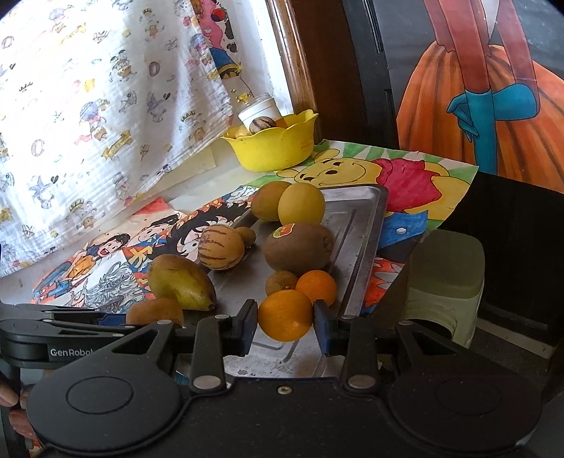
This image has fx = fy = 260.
Of the metal tray near x=356, y=225 and the spot at x=454, y=115, the one sitting further away is the spot at x=454, y=115.
Of the striped pepino melon near x=220, y=247 and the green stool near x=444, y=282, the more distant from the viewpoint is the green stool.
As far as I can tell, the white jar near x=259, y=109 is 471 mm from the camera.
Of the two, the yellow bowl near x=273, y=149 and the stickered kiwi near x=298, y=248, the farther is the yellow bowl.
